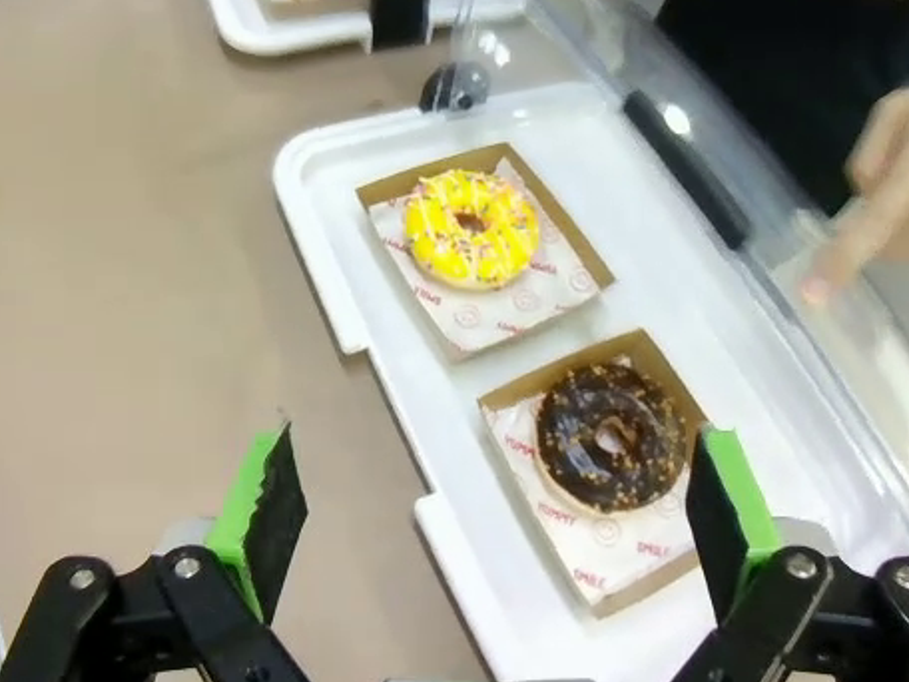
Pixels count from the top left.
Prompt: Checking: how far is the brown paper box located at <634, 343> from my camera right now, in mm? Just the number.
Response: 458

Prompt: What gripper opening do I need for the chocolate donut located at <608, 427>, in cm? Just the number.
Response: 9.2

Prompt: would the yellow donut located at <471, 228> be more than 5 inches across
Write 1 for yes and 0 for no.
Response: 0

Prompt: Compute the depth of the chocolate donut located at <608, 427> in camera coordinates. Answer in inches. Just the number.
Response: 16.4

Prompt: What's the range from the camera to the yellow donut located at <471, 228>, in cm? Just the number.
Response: 49.1

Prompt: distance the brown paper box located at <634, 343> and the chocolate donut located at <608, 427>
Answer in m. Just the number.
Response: 0.066

